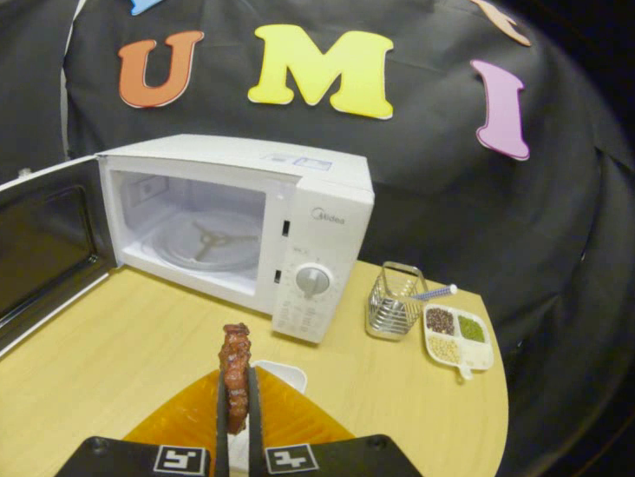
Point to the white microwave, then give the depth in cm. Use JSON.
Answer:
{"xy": [316, 204], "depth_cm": 28.9}

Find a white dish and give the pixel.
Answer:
[281,372]

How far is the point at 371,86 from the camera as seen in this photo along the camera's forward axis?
0.569 m

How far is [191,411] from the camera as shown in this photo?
0.081 metres

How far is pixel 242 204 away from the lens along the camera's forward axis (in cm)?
64.7

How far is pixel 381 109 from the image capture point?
0.590m

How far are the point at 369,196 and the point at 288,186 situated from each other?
0.308 ft

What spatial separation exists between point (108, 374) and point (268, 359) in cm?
22.4

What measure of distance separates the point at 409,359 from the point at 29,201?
0.642 metres

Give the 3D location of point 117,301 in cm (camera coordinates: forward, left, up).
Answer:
(36.0, 32.5, -11.7)

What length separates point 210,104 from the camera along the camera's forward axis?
0.623 m

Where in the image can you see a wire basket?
(394,301)

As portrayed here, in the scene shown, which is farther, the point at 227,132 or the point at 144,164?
the point at 227,132

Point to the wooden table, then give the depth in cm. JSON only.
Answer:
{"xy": [86, 361], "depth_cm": 24.1}

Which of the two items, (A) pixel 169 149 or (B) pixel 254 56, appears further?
(B) pixel 254 56

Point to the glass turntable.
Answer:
(208,243)

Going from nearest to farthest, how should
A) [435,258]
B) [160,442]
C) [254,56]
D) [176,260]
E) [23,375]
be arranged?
1. [160,442]
2. [23,375]
3. [176,260]
4. [254,56]
5. [435,258]

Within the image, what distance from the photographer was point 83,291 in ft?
1.121

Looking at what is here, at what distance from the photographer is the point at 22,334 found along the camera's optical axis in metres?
0.216

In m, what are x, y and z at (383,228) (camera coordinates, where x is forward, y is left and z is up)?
(0.726, -0.178, 0.033)

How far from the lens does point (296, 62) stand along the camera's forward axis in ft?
1.841

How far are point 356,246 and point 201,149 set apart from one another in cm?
29.9
